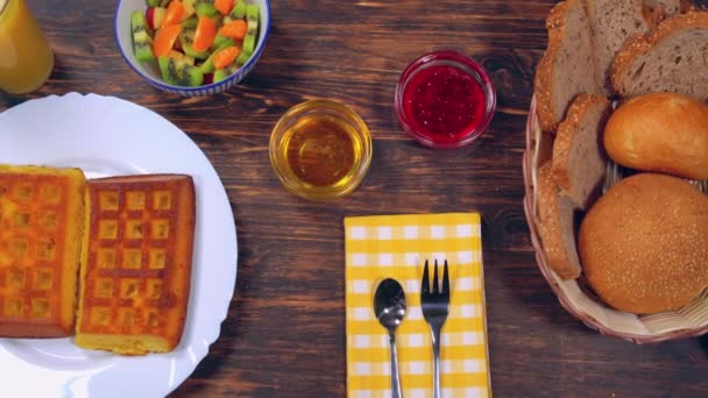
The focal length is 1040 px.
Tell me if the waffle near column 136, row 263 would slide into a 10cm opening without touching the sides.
yes
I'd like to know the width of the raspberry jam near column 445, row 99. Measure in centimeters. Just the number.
7.0
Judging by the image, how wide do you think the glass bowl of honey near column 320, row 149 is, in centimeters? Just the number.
7.0
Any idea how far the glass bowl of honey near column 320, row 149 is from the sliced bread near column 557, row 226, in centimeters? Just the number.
18.8
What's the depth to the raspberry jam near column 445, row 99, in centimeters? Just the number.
73.7
